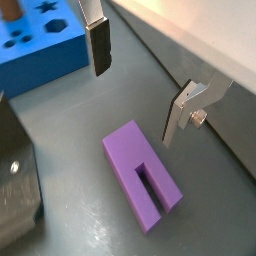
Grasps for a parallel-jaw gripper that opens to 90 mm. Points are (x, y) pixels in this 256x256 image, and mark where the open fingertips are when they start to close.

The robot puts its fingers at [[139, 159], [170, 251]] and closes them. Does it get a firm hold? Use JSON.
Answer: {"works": false, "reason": "finger_hits_object"}

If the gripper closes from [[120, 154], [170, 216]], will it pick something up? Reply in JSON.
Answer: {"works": false, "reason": "finger_hits_object"}

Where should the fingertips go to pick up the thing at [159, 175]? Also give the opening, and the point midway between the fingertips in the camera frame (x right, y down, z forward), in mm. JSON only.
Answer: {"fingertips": [[113, 193], [160, 155]], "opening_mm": 75, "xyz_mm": [17, 44, 204]}

